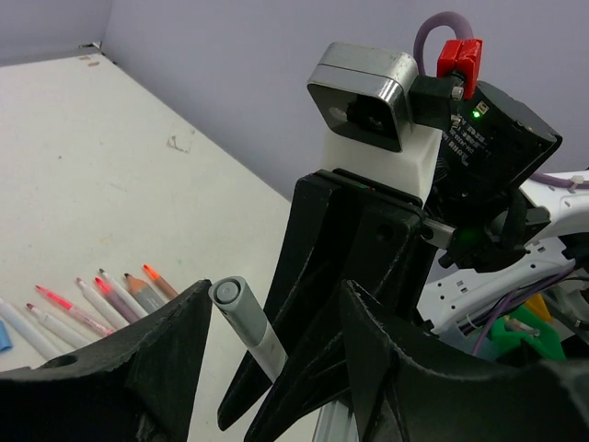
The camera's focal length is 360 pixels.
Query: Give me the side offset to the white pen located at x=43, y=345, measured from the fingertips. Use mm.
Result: Should be 248 millimeters to the left.
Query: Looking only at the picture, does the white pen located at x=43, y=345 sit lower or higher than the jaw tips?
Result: The white pen located at x=43, y=345 is lower in the picture.
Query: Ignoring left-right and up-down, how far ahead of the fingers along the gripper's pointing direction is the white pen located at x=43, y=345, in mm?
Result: I'd say 67 millimeters.
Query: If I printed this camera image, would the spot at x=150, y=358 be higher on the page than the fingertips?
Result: No.
